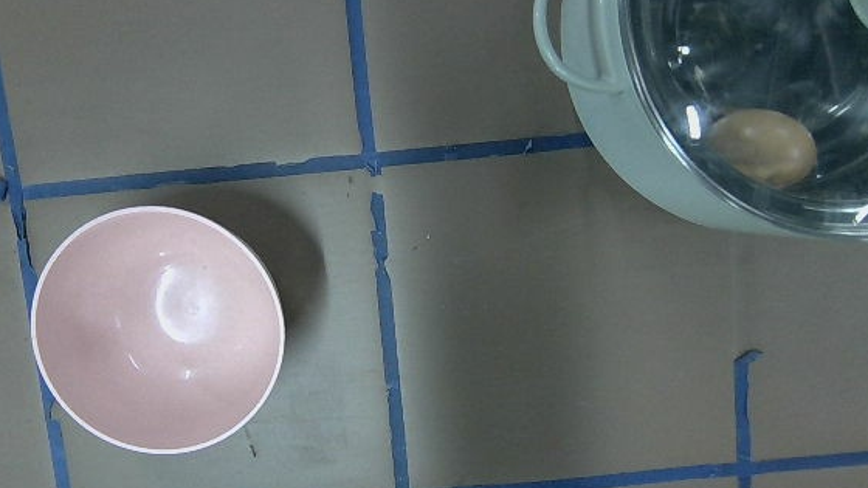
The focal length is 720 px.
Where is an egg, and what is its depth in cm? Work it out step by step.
Pixel: (769, 146)
Endpoints: (717, 121), (811, 168)
Size in pixels = sqrt((811 - 717)^2 + (168 - 121)^2) = 105 px
Real size ≈ 5.5 cm
Distance from the camera = focal length * real size / size in pixels = 720 * 5.5 / 105 = 37.7 cm
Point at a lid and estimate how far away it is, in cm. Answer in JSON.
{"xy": [761, 76], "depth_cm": 41.8}
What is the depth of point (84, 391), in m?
0.452
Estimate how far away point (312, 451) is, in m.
0.502
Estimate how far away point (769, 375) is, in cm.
49.0
